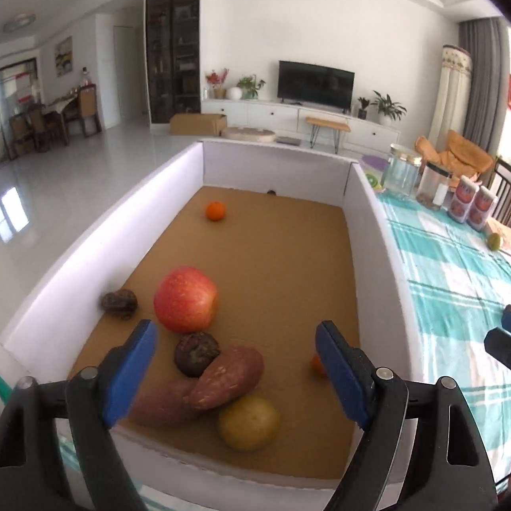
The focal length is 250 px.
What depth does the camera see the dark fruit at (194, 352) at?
8.2 inches
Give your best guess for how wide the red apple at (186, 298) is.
2.3 inches
